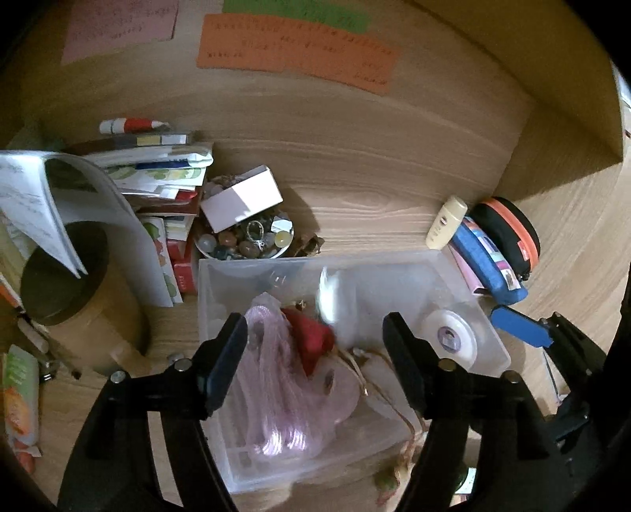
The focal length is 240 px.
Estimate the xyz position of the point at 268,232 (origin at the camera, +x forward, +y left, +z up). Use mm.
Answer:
(241, 48, 22)

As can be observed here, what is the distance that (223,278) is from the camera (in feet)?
0.60

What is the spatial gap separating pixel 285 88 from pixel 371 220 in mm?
229

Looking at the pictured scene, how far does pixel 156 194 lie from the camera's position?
0.424 feet

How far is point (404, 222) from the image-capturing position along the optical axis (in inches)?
15.16

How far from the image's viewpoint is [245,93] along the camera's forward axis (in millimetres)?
195

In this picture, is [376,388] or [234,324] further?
[376,388]

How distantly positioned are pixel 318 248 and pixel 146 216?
0.22m

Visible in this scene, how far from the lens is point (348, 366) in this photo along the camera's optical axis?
16.7 cm

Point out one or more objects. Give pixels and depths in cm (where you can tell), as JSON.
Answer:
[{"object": "snack packet", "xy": [19, 398]}, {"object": "white box", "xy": [240, 196], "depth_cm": 20.2}, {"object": "clear plastic container", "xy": [407, 289]}]

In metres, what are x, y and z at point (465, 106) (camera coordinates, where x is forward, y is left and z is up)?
(0.247, -0.212, 0.212)

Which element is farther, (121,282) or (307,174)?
(307,174)

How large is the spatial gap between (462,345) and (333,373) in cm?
12.3

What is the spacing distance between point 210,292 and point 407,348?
13.6 centimetres

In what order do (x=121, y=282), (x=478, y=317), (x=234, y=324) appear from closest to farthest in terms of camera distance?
(x=234, y=324) < (x=121, y=282) < (x=478, y=317)

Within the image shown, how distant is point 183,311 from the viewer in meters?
0.22

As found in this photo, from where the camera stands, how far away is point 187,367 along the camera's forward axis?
71 millimetres

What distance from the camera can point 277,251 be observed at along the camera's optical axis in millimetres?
237
